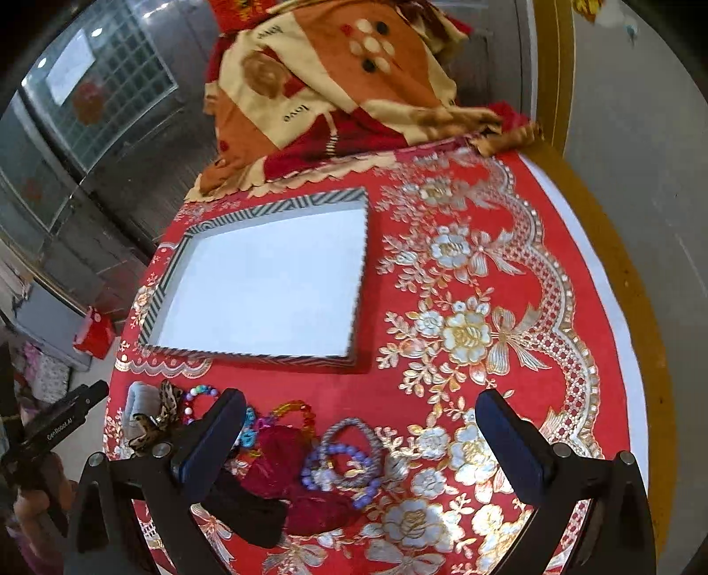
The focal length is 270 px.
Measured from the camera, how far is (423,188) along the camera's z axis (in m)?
0.357

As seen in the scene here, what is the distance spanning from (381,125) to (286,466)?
0.539 meters

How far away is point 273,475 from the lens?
0.668 feet

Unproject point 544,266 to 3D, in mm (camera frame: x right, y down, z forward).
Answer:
(214, -55, 255)

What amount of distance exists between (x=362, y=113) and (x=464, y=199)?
0.885 feet

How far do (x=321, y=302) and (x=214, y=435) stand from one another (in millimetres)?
228

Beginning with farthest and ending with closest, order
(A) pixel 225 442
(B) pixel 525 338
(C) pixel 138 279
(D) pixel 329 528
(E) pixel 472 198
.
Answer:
(C) pixel 138 279
(E) pixel 472 198
(B) pixel 525 338
(D) pixel 329 528
(A) pixel 225 442

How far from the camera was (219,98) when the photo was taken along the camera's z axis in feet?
1.354

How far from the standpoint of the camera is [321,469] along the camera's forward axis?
218 mm

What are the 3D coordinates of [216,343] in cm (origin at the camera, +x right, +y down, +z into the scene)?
(-17.7, 3.6, 31.1)

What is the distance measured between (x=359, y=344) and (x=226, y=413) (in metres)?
0.186

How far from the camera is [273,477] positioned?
0.203 m

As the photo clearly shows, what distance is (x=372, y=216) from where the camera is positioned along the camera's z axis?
1.152 feet

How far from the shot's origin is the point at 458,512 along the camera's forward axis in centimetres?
17.1

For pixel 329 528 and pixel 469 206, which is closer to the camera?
pixel 329 528

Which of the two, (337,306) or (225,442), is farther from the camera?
(337,306)

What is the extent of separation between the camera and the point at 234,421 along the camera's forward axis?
0.096 meters
